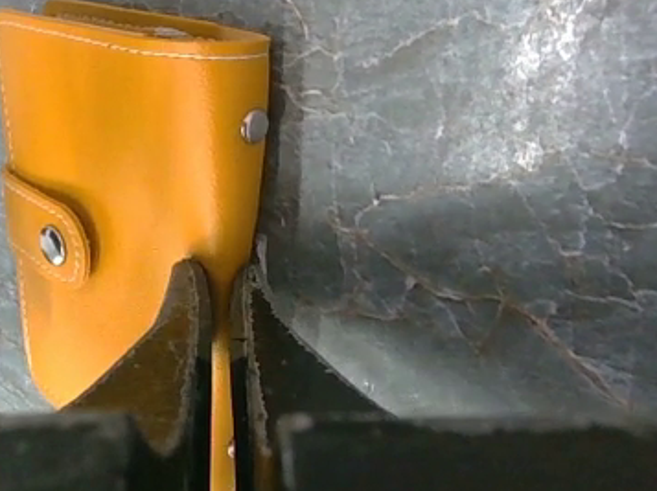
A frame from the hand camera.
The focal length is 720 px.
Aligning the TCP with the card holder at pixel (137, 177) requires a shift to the left.
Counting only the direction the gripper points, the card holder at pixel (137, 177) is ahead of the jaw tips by 1.6cm.
